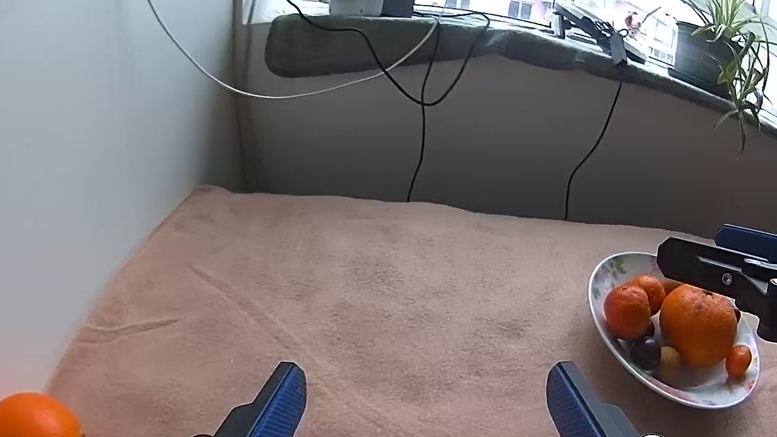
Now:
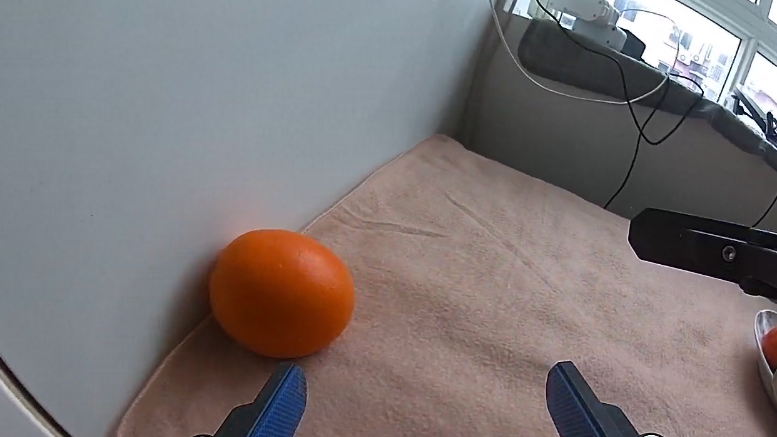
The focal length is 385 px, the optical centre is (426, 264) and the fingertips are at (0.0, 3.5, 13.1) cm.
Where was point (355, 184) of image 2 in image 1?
[104, 289]
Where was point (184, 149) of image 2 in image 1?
out of view
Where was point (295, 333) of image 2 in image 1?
out of view
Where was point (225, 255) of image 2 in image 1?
out of view
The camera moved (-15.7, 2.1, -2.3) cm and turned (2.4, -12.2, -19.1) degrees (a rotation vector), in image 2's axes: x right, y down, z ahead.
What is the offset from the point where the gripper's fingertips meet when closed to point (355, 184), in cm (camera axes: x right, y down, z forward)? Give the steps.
In image 1: (104, 289)
Lens distortion: too large to triangulate
Depth by eye ≈ 32.1 cm
Right of the camera ≈ -6.1 cm
Down from the camera ≈ -6.9 cm
From the fingertips = (right, down, depth) - fingertips = (-6.1, -6.9, 32.1) - (0.0, 3.5, 13.1) = (-6.1, -10.4, 19.0) cm
Would the fingertips close on that exact spot? no
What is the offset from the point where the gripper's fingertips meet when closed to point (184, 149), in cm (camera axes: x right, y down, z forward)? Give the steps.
In image 1: out of view, so can't triangulate
Depth by eye ≈ 13.0 cm
Right of the camera ≈ -9.9 cm
Down from the camera ≈ -4.7 cm
From the fingertips = (right, down, depth) - fingertips = (-9.9, -4.7, 13.0) - (0.0, 3.5, 13.1) = (-9.9, -8.2, -0.1) cm
Would the fingertips close on that exact spot? no
